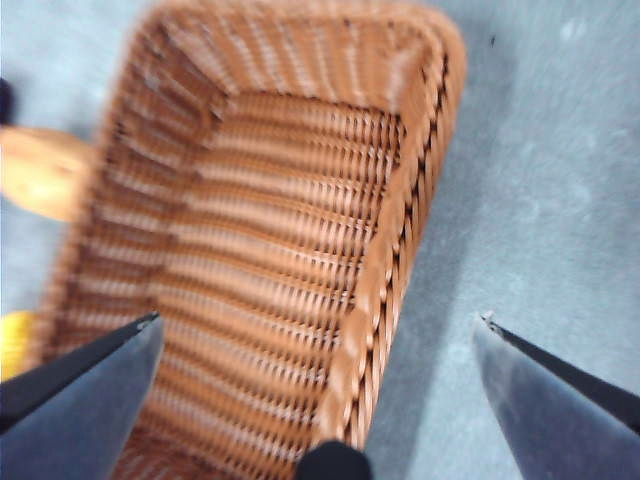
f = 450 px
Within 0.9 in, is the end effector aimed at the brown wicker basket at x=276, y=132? nope
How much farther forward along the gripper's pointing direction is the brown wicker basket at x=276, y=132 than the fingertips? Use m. 0.169 m
